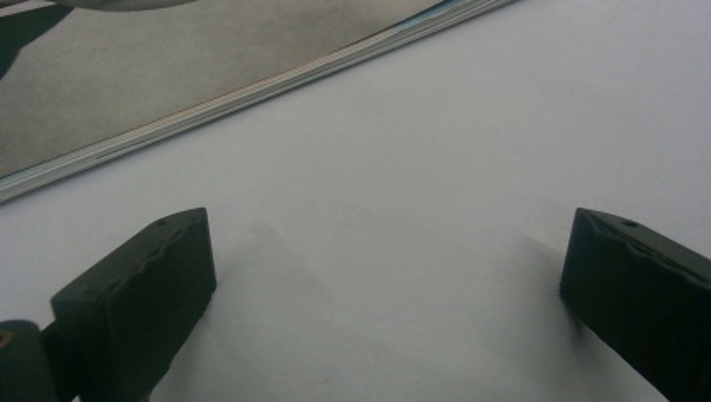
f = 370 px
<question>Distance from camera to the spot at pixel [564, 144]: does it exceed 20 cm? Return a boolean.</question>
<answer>False</answer>
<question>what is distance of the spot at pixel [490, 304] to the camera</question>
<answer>Roughly 9.4 cm.</answer>
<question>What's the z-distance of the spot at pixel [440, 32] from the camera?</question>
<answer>Roughly 14.0 cm.</answer>
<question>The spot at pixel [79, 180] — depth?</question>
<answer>Roughly 11.0 cm.</answer>
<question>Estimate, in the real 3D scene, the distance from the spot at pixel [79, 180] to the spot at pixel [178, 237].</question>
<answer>Roughly 6.2 cm.</answer>
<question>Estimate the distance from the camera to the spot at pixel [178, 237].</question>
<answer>Roughly 7.3 cm.</answer>
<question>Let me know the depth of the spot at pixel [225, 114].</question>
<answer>Roughly 12.1 cm.</answer>
